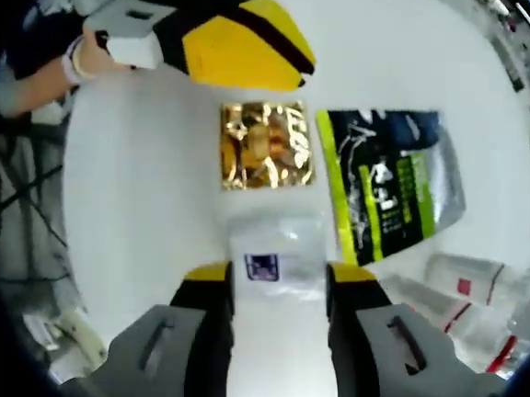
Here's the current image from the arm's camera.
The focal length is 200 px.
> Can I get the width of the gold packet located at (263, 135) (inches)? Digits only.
2.5
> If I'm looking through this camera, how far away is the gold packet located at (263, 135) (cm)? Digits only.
13.5
